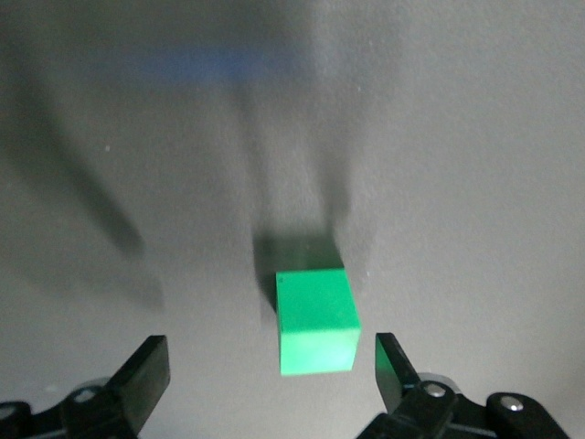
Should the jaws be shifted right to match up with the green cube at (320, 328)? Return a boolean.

True

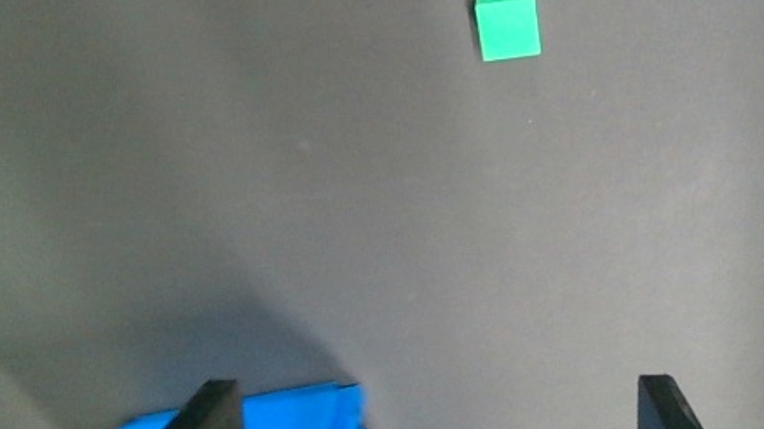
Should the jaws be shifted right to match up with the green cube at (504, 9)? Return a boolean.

True

